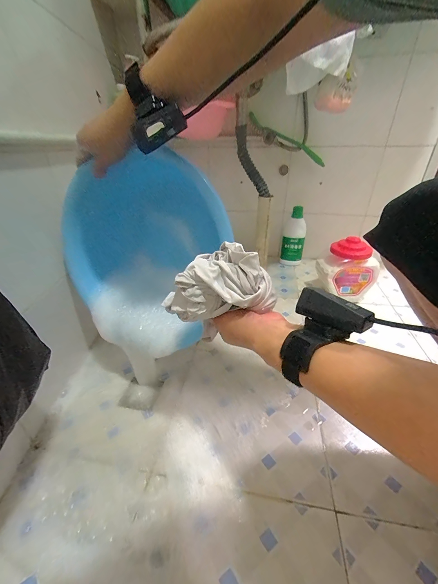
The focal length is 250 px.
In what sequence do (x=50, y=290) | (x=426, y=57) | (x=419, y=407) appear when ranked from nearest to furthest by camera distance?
(x=419, y=407)
(x=50, y=290)
(x=426, y=57)

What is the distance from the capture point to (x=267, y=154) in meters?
0.97

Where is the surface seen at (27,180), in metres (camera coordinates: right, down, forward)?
(-0.354, -0.207, 0.460)

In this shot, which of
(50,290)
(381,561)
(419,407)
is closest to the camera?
(419,407)

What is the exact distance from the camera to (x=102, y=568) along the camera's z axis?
0.32 meters

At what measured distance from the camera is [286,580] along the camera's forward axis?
31.7 cm

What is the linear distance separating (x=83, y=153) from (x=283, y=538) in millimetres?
658

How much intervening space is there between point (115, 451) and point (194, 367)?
23.4 centimetres

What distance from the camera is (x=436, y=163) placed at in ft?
2.96

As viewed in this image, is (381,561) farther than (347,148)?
No

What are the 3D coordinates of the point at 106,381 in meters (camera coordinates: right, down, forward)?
(-0.264, 0.211, 0.582)

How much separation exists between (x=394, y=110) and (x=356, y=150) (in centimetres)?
15.3

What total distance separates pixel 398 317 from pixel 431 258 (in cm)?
55.9

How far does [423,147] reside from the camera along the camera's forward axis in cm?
89.5

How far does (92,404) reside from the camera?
0.54 meters

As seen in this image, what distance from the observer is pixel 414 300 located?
1.234ft

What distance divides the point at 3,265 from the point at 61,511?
41.7 centimetres

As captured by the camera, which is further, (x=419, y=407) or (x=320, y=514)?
(x=320, y=514)

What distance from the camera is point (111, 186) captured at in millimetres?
468

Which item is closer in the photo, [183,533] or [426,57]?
[183,533]

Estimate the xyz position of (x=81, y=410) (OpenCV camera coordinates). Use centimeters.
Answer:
(-28.8, 25.0, 52.1)

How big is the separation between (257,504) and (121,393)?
13.56 inches

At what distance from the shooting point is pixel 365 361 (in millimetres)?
210
